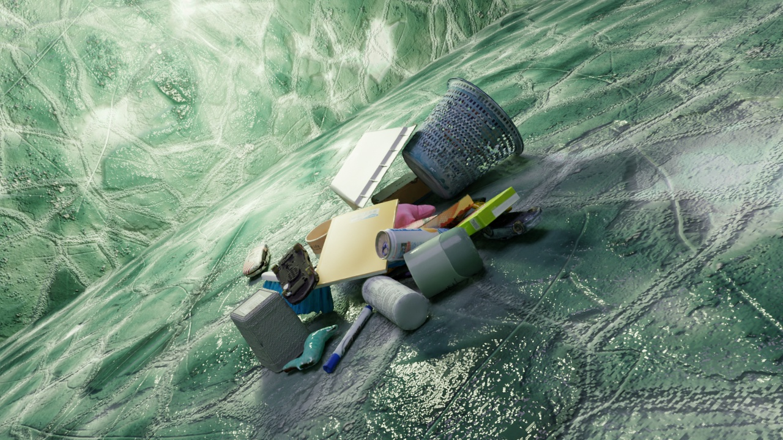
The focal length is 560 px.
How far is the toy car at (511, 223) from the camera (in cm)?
92.7
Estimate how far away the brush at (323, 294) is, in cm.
102.9
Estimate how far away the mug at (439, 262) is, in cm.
90.7
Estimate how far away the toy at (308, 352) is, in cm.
92.4
